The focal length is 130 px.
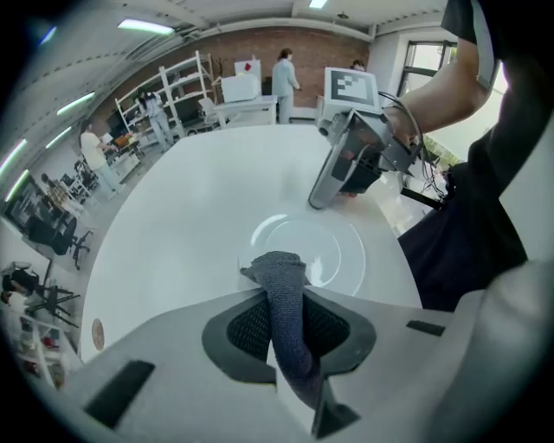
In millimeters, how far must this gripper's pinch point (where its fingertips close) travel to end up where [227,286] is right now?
94

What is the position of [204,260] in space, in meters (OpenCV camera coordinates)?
(-0.110, 0.057, 0.168)

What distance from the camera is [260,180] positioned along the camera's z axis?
0.889 feet

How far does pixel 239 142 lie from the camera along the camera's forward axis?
387 mm

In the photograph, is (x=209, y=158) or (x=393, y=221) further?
(x=393, y=221)

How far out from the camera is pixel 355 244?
0.551 feet

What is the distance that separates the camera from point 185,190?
0.25m

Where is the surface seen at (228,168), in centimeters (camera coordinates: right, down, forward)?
(-13.0, -13.2, 29.8)

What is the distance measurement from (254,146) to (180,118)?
3.98 meters

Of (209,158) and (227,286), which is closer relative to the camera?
(227,286)

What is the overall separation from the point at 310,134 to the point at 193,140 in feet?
1.53

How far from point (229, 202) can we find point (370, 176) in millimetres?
248

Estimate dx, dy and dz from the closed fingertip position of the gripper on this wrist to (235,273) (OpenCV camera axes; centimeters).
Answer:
(-7.0, 1.7, 5.2)

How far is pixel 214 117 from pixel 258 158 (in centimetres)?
346.0

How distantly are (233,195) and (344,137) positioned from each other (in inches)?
8.25

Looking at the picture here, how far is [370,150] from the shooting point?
145 mm

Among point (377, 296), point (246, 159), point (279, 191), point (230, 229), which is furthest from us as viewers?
point (246, 159)

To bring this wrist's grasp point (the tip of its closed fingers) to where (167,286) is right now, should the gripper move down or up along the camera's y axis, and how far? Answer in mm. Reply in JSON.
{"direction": "down", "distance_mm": 39}

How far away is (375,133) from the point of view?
0.11 m

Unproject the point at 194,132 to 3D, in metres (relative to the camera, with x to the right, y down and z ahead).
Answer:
(-2.285, -2.331, 2.670)

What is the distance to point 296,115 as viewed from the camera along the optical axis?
3316mm

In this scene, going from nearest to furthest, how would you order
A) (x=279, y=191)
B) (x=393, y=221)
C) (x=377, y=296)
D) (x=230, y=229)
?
1. (x=377, y=296)
2. (x=230, y=229)
3. (x=279, y=191)
4. (x=393, y=221)

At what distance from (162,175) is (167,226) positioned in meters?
0.21

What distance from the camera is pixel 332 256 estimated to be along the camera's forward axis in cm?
16.4

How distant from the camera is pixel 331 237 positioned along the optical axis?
0.584 feet

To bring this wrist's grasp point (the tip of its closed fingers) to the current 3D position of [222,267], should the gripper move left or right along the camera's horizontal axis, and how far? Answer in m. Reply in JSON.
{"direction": "left", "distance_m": 0.090}

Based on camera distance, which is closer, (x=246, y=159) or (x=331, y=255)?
(x=331, y=255)
